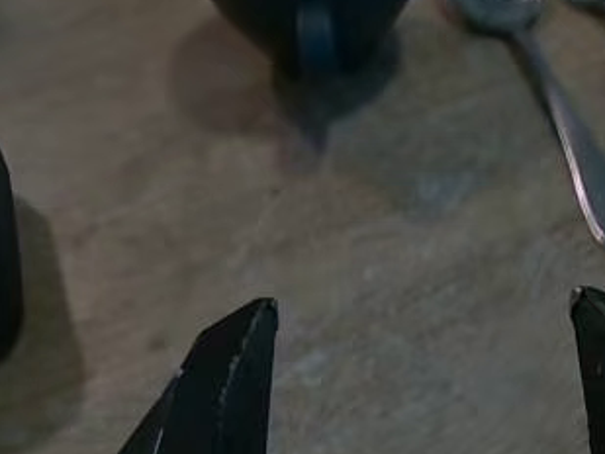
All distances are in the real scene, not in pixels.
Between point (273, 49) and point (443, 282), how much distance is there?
11.9 centimetres

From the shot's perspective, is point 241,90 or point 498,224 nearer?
point 498,224

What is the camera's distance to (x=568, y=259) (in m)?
0.25

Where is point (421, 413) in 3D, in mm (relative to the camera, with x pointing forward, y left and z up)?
(221, -33, -52)

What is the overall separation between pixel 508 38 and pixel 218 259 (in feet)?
0.52

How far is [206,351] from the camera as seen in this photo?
3.52 inches

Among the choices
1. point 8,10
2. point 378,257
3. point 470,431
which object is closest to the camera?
point 470,431

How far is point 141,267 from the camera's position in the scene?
0.27 meters

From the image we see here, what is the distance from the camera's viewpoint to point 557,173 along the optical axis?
275 mm

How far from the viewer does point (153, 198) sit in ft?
0.96

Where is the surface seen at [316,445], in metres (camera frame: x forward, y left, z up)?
(0.220, -0.004, -0.060)

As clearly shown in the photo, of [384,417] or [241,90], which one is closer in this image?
[384,417]

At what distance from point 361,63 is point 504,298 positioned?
0.413ft

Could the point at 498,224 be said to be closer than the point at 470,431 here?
No

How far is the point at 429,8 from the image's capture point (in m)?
0.35

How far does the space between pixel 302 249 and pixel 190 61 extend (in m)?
0.12

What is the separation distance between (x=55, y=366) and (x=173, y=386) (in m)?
0.18

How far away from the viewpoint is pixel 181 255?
27.3 centimetres

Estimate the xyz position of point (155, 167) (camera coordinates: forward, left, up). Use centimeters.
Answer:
(30.3, 5.4, 2.2)

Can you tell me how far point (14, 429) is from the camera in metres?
0.24

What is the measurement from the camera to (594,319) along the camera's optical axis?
3.88 inches

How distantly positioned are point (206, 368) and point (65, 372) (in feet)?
0.58

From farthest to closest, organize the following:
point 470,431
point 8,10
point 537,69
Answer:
point 8,10
point 537,69
point 470,431
